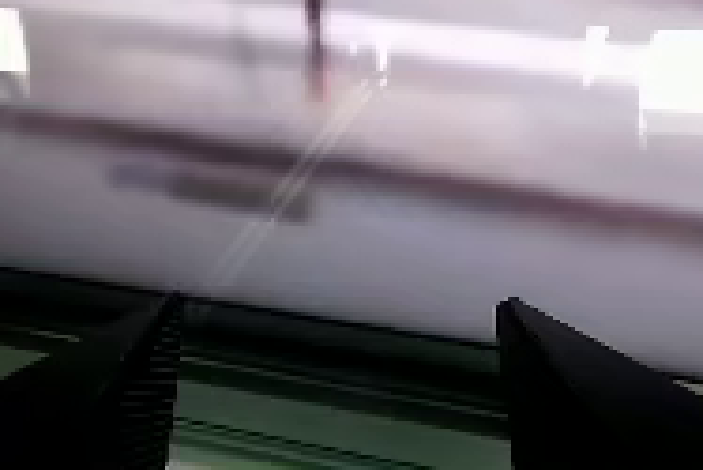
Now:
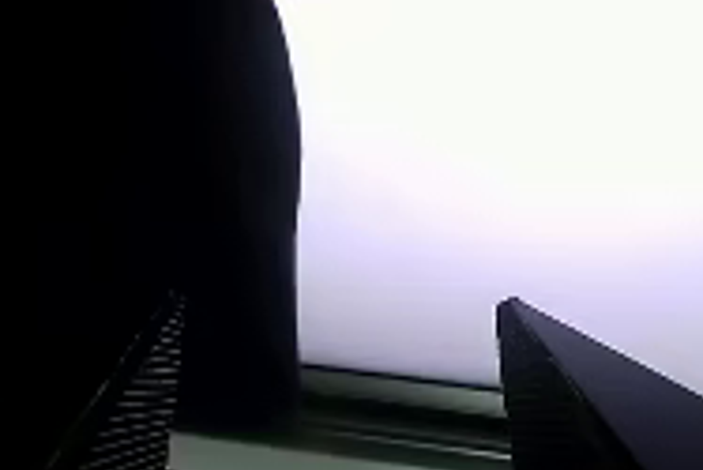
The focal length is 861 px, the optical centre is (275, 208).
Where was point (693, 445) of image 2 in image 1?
on the gripper
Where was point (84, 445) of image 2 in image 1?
on the gripper
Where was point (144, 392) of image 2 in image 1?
on the gripper
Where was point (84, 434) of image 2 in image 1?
on the gripper
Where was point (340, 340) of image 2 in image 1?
[438, 312]
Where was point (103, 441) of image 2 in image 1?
on the gripper
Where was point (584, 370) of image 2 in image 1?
on the gripper
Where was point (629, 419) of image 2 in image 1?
on the gripper
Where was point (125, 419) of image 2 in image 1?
on the gripper
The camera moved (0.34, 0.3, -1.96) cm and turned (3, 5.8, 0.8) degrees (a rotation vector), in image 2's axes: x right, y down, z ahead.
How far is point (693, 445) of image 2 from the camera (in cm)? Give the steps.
In image 1: it moves with the camera, so can't triangulate
Estimated depth ≈ 11.3 cm
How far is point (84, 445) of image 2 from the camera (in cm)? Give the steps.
In image 1: it moves with the camera, so can't triangulate
Estimated depth ≈ 13.2 cm
